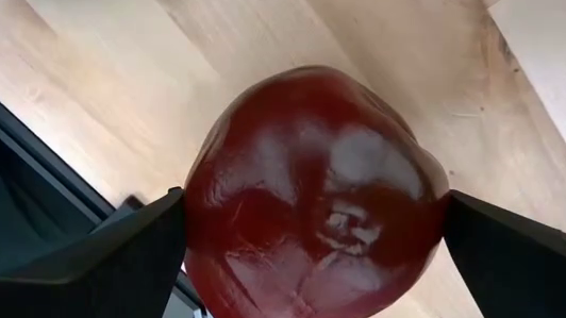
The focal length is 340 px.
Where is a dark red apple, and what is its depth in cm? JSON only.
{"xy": [315, 204], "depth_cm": 8.1}
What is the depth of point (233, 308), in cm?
9.0
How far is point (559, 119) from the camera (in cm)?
11.8
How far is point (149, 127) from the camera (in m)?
0.148
